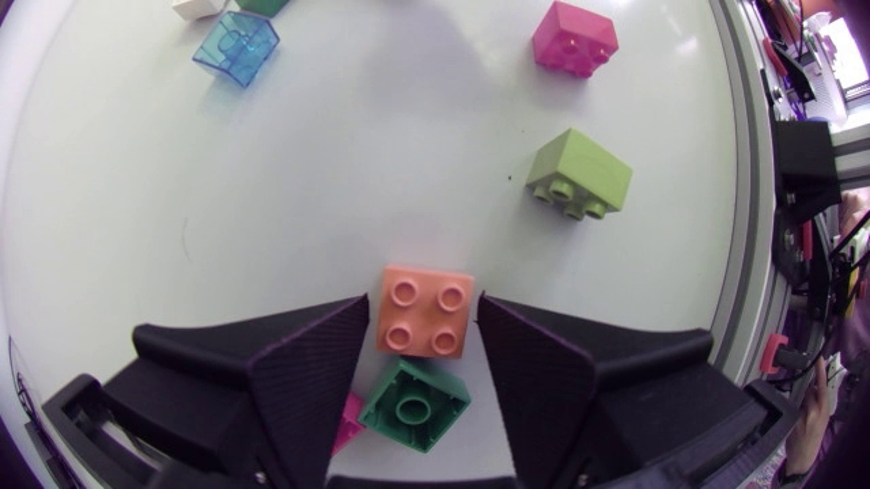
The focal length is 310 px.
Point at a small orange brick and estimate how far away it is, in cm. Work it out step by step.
Location: (424, 294)
Edges: (380, 307), (467, 318)
Size in pixels = √((467 - 380)² + (318 - 307)²) = 88 px
Physical size ≈ 3.0 cm
Distance = focal length · physical size / size in pixels = 310 · 3.0 / 88 = 10.6 cm
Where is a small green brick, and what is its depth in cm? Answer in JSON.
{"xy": [578, 175], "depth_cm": 9.5}
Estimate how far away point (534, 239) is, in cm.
12.6
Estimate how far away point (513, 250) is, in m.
0.125
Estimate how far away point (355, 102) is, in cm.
12.7
